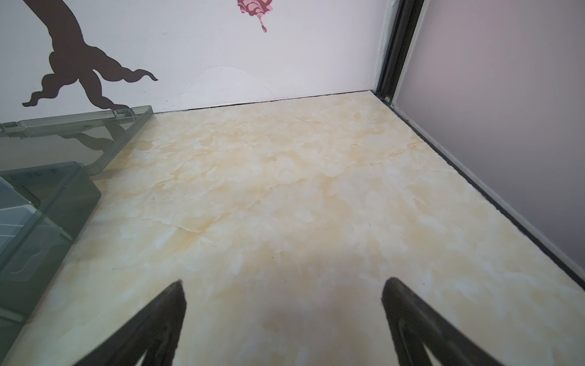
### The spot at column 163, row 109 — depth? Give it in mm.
I'd estimate 434 mm.

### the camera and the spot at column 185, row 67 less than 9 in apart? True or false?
False

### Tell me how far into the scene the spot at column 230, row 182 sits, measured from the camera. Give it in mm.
I'd estimate 261 mm.

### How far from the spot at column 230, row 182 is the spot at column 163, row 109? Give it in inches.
Straight line: 11.4 in.

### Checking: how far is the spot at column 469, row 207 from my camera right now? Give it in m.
The camera is 0.221 m from the spot at column 469, row 207.

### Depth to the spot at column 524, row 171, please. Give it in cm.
Around 24.6 cm.

